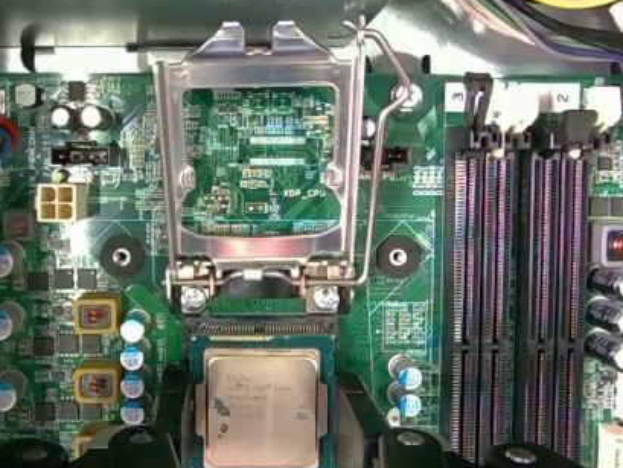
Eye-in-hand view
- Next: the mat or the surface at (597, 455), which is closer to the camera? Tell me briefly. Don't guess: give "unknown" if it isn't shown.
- unknown
- Do you have the cpu in sight?
- yep
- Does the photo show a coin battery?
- nope
